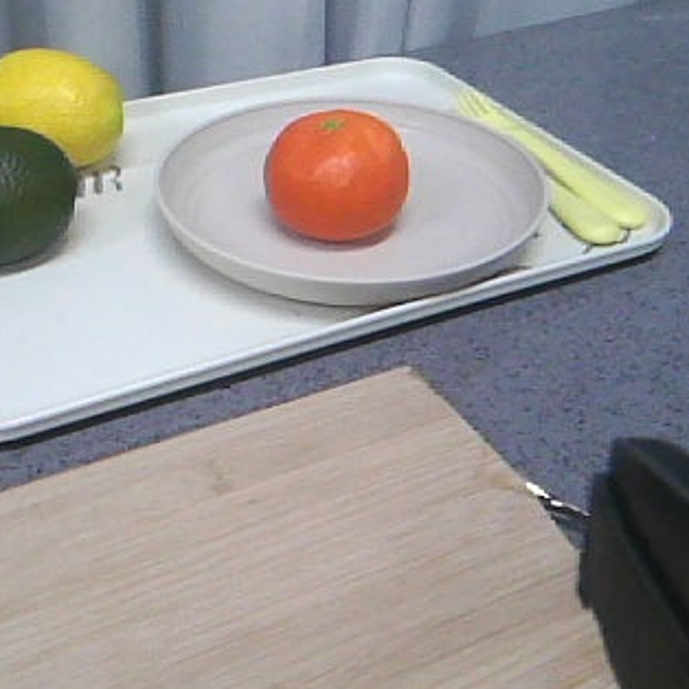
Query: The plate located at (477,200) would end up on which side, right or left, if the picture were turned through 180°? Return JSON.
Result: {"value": "left"}
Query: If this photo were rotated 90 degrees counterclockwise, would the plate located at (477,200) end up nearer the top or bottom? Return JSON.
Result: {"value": "top"}
